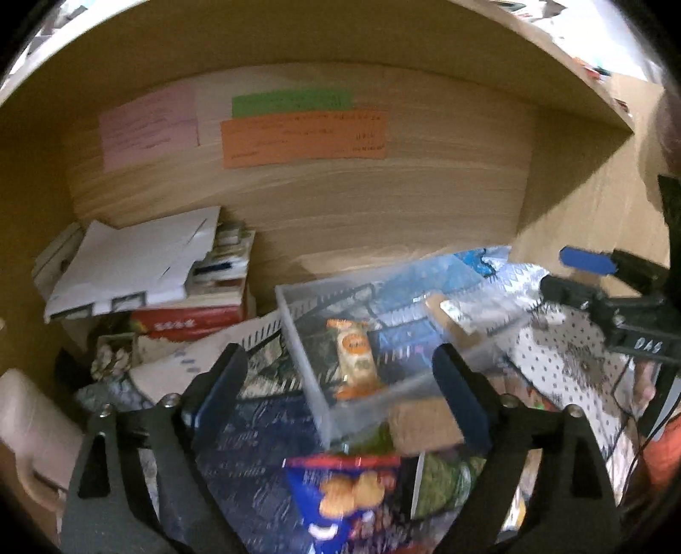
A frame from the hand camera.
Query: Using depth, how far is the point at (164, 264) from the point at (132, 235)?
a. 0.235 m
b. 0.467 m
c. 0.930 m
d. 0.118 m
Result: d.
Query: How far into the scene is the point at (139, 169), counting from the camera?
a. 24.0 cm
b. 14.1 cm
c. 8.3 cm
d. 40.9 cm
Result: a.
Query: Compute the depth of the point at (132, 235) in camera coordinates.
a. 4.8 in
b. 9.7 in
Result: b.
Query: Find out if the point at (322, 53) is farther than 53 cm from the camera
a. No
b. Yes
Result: a.
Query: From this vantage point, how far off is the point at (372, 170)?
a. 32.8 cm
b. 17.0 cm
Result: a.
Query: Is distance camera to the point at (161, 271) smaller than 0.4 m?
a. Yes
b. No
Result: a.
